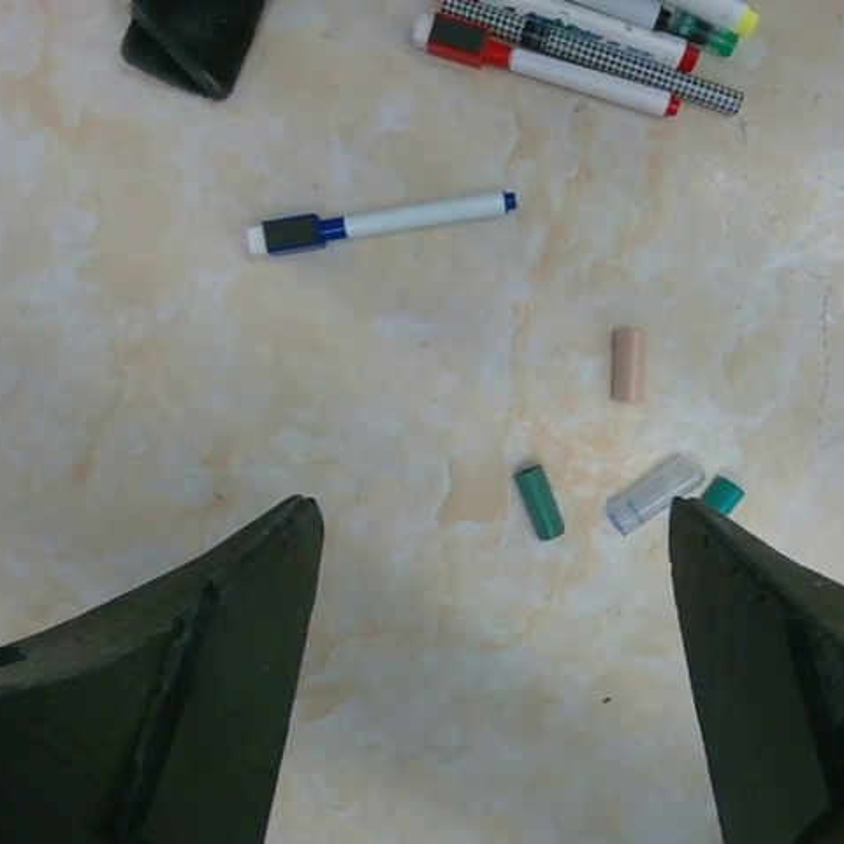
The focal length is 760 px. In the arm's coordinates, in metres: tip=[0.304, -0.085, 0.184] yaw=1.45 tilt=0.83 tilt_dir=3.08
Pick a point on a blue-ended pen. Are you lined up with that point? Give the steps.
Blue-ended pen: at (301, 232)
Going straight down, the gripper lands at: (517, 449)
Error right in the picture ≈ -0.087 m
Error up in the picture ≈ 0.088 m
Picture right, in the arm's axes = (cos(yaw), sin(yaw)) = (cos(1.45), sin(1.45)) = (0.121, 0.993)
Picture up, in the arm's axes = (-sin(yaw), cos(yaw)) = (-0.993, 0.121)
Move = error right × picture right + error up × picture up = -0.087 × (0.121, 0.993) + 0.088 × (-0.993, 0.121) = (-0.098, -0.076) m
New position = tip + move = (0.304, -0.085) + (-0.098, -0.076) = (0.206, -0.161) m
Distance to move = √((-0.098)² + (-0.076)²) = 0.124 m
Lined up (within 0.02 m)? 0.124 ≥ 0.02, so no
